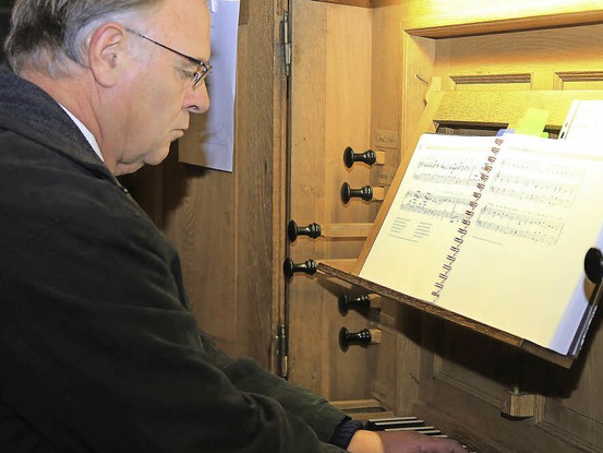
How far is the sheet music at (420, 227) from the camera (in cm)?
201.8
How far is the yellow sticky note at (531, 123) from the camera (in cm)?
187.0
